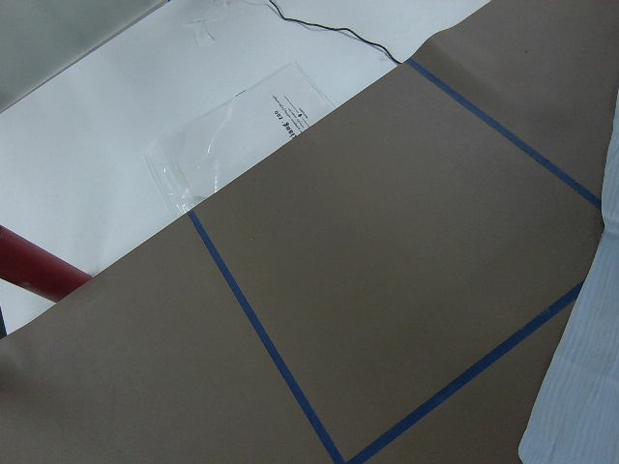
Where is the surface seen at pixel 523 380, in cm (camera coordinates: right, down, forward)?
(21.5, 14.7, 45.2)

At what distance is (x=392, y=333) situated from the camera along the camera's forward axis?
506 mm

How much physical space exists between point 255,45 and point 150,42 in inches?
11.34

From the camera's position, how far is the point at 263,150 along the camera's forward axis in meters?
0.81

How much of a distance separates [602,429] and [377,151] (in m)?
0.40

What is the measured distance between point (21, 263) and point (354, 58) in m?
0.66

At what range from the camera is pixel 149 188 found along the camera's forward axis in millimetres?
847

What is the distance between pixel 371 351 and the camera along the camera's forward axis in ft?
1.65

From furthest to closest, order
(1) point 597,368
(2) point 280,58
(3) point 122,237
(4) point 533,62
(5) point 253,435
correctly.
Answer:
(2) point 280,58, (3) point 122,237, (4) point 533,62, (5) point 253,435, (1) point 597,368

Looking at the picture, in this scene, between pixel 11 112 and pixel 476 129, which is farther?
pixel 11 112

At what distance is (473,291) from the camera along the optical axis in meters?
0.50

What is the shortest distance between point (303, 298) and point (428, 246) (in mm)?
164

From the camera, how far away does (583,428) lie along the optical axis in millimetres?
418

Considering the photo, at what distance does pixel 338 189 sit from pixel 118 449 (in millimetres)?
417

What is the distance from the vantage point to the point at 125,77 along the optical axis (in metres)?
1.02

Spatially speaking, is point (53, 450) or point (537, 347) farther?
point (53, 450)

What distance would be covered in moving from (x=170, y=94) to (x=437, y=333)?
2.474 feet

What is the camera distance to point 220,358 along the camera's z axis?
544 millimetres

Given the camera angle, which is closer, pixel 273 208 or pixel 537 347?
pixel 537 347

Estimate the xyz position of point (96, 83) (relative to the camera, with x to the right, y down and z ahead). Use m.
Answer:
(-0.496, -0.351, 1.041)

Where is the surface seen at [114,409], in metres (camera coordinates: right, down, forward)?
(-0.239, 0.214, 0.548)

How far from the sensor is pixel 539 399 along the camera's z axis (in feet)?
1.44

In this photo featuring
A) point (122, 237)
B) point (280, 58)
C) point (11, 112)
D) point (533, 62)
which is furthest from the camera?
point (11, 112)
